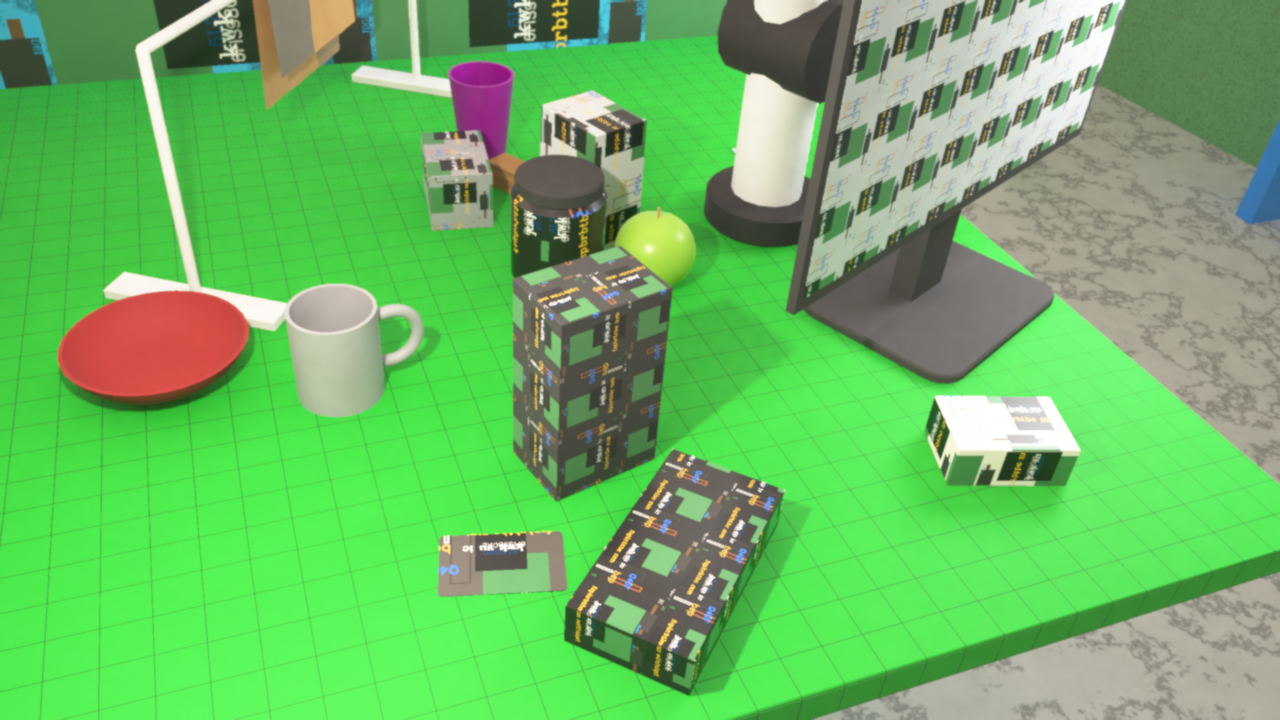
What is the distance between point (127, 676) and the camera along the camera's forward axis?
2.091 feet

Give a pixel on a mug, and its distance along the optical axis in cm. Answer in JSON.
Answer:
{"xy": [345, 356], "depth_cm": 80.2}

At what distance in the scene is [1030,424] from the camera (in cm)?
82.7

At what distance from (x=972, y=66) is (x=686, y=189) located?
39.9cm

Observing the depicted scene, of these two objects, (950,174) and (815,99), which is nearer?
(950,174)

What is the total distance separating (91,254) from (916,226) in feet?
2.464

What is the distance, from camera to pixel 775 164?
1.053 m

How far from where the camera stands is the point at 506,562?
72.8cm

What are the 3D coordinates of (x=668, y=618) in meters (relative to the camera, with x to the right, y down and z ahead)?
(0.018, 0.160, 0.655)

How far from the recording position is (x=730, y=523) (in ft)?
2.373

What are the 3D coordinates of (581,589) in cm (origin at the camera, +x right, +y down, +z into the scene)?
(-3.7, 14.4, 66.9)

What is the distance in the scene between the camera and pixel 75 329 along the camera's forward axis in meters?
0.846

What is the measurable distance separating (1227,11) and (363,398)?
3.550 metres

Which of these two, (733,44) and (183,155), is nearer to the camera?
(733,44)

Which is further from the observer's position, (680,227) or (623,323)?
(680,227)

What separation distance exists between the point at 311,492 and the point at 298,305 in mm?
152

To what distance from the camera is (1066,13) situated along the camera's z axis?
0.927 m

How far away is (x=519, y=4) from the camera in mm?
1414
